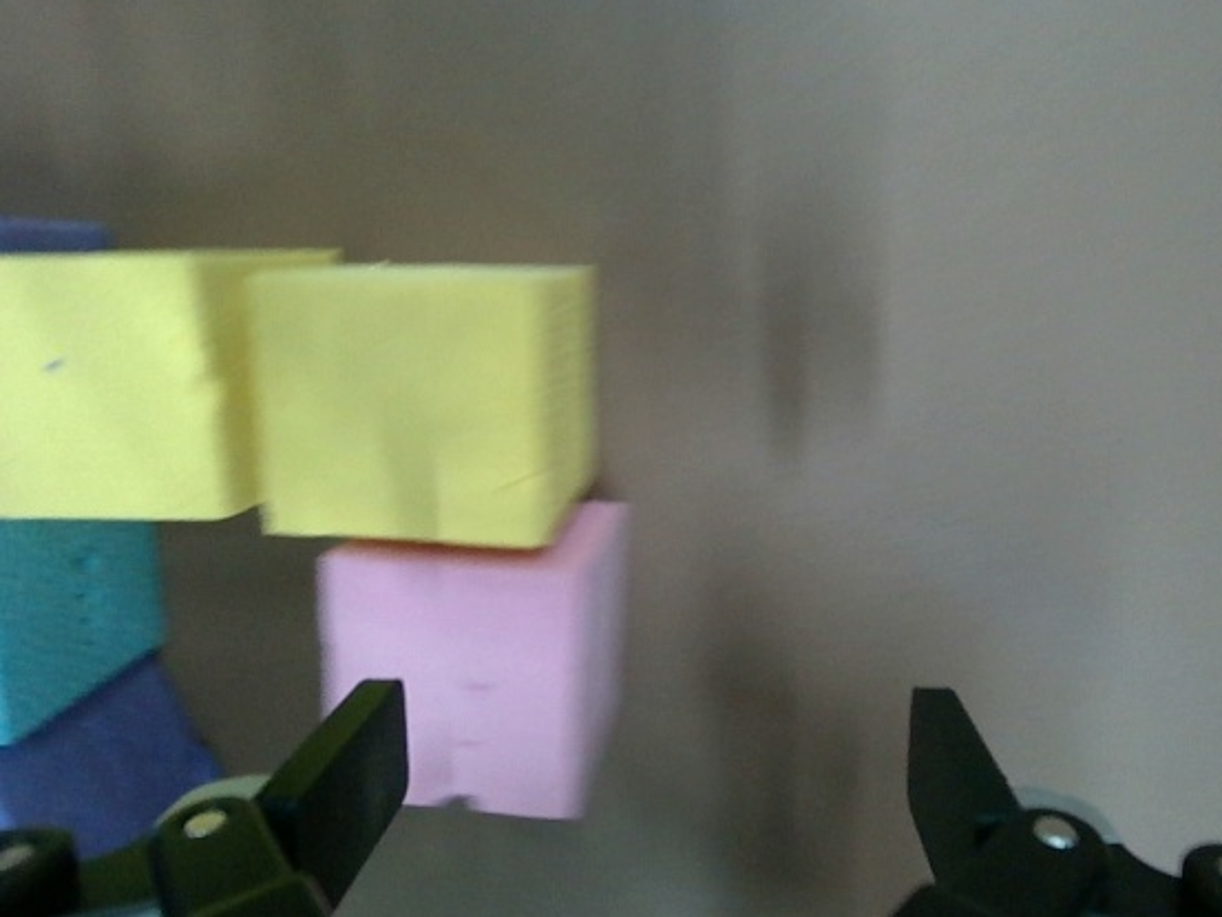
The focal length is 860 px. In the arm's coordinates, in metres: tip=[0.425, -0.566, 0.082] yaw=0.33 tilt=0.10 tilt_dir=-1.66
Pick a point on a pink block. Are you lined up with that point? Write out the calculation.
Pink block: pixel (498, 639)
Where the gripper would land: (690, 565)
Gap right in the image ≈ -0.041 m
Gap up in the image ≈ 0.004 m
Image right, in the arm's axes = (cos(yaw), sin(yaw)) = (cos(0.33), sin(0.33)) = (0.946, 0.324)
Image up, in the arm's axes = (-sin(yaw), cos(yaw)) = (-0.324, 0.946)
Move = gap right · image right + gap up · image up = -0.041 · (0.946, 0.324) + 0.004 · (-0.324, 0.946) = (-0.040, -0.010) m
Goal = tip + move = (0.425, -0.566) + (-0.040, -0.010) = (0.385, -0.576) m
Length of the move = √((-0.040)² + (-0.010)²) = 0.041 m
Lined up (within 0.02 m)? 0.041 ≥ 0.02, so no
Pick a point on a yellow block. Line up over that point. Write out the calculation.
Yellow block: pixel (124, 381)
Where the gripper would land: (690, 565)
Gap right in the image ≈ -0.117 m
Gap up in the image ≈ 0.066 m
Image right, in the arm's axes = (cos(yaw), sin(yaw)) = (cos(0.33), sin(0.33)) = (0.946, 0.324)
Image up, in the arm's axes = (-sin(yaw), cos(yaw)) = (-0.324, 0.946)
Move = gap right · image right + gap up · image up = -0.117 · (0.946, 0.324) + 0.066 · (-0.324, 0.946) = (-0.132, 0.025) m
Goal = tip + move = (0.425, -0.566) + (-0.132, 0.025) = (0.293, -0.541) m
Length of the move = √((-0.132)² + 0.025²) = 0.134 m
Lined up before moving (within 0.02 m)? 0.134 ≥ 0.02, so no
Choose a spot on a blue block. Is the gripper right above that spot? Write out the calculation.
Blue block: pixel (120, 756)
Where the gripper would land: (690, 565)
Gap right in the image ≈ -0.165 m
Gap up in the image ≈ -0.048 m
Image right, in the arm's axes = (cos(yaw), sin(yaw)) = (cos(0.33), sin(0.33)) = (0.946, 0.324)
Image up, in the arm's axes = (-sin(yaw), cos(yaw)) = (-0.324, 0.946)
Move = gap right · image right + gap up · image up = -0.165 · (0.946, 0.324) + (-0.048) · (-0.324, 0.946) = (-0.141, -0.099) m
Goal = tip + move = (0.425, -0.566) + (-0.141, -0.099) = (0.284, -0.665) m
Length of the move = √((-0.141)² + (-0.099)²) = 0.172 m
Lined up (within 0.02 m)? 0.172 ≥ 0.02, so no
